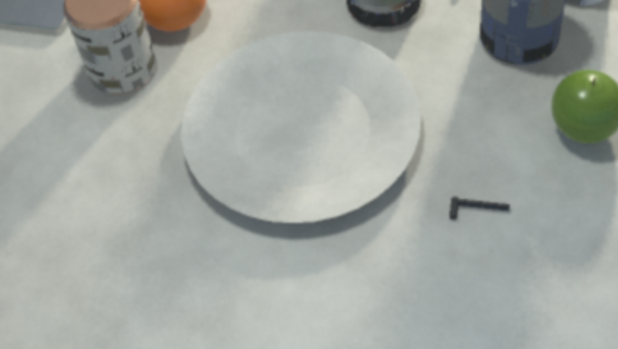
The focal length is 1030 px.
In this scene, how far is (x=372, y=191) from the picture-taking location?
99.8 centimetres

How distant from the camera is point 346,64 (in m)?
1.100

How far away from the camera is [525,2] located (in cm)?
100.9

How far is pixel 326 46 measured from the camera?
1.111 m

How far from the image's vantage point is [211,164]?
1.038 metres

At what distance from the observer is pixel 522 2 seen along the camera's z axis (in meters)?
1.010

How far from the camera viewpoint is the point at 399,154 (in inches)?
40.25

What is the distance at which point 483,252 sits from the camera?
97.2cm

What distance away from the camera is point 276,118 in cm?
107.7
